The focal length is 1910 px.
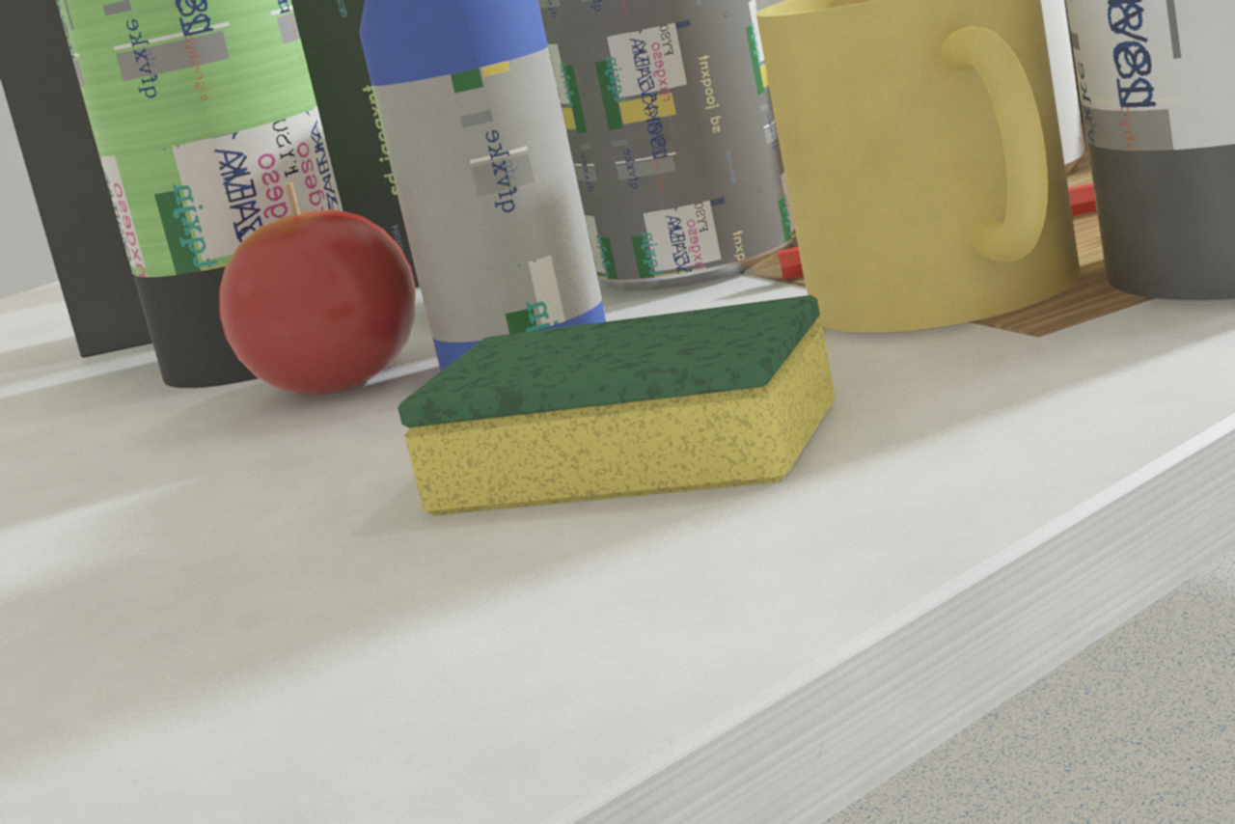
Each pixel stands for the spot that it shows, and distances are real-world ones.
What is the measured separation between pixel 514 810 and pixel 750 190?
1.224 ft

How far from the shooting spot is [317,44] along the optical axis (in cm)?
72.7

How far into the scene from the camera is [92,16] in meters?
0.623

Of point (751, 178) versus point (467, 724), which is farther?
point (751, 178)

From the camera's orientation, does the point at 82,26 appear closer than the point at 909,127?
No

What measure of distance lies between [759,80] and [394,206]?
0.171 m

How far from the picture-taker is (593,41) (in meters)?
0.626

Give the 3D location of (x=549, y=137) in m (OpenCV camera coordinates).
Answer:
(-0.020, -0.080, 0.559)

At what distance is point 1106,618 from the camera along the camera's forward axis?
0.382 m

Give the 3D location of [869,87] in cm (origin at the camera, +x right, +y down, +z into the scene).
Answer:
(6.7, -8.7, 51.0)

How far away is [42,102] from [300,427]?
0.235 m

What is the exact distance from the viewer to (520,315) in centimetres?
56.1

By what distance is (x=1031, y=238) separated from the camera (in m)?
0.492

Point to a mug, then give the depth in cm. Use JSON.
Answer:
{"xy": [920, 158], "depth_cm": 51.3}

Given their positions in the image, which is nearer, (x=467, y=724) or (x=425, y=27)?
(x=467, y=724)

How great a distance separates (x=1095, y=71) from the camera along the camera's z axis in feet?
1.650

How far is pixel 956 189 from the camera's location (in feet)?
1.688

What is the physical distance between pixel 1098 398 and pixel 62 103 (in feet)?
1.469
